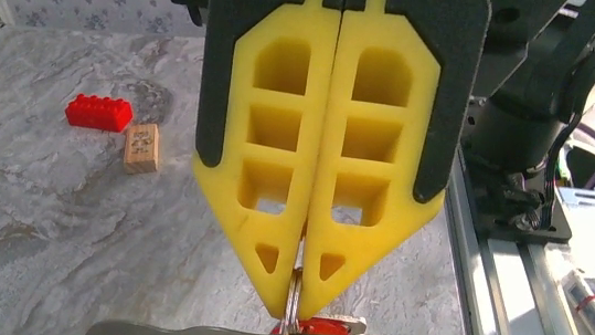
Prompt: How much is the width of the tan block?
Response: 3 cm

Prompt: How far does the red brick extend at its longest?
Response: 7 cm

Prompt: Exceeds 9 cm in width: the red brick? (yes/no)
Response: no

